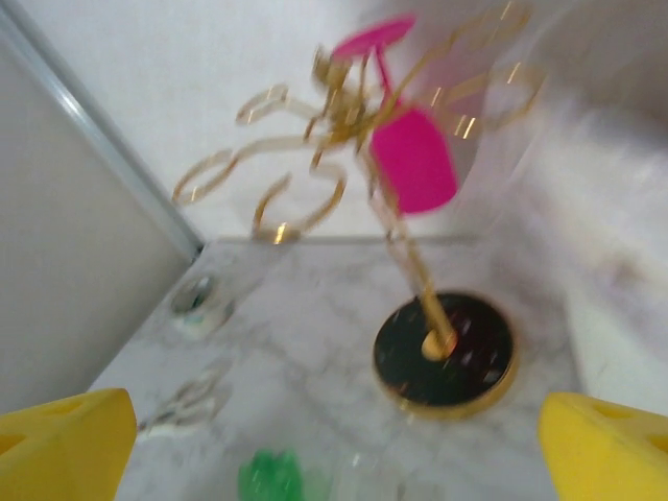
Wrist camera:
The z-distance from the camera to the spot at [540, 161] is 172 millimetres.
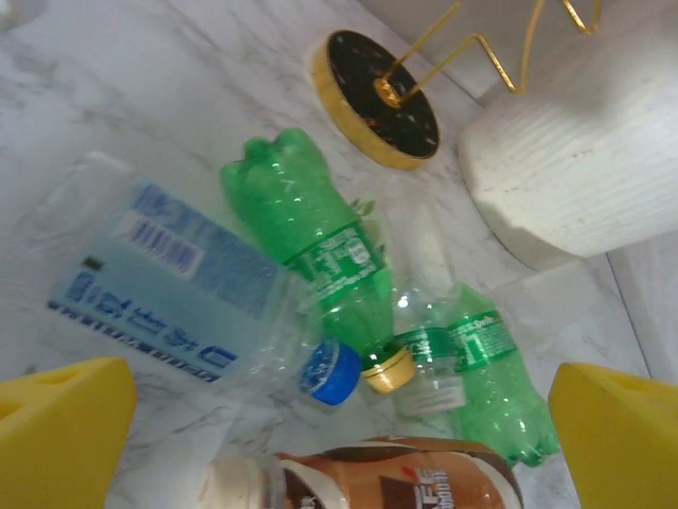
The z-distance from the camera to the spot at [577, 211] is 413 millimetres.
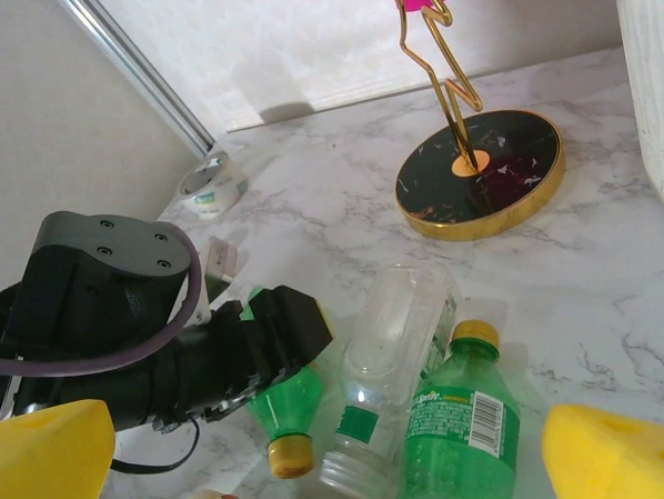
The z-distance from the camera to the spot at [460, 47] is 529 millimetres.
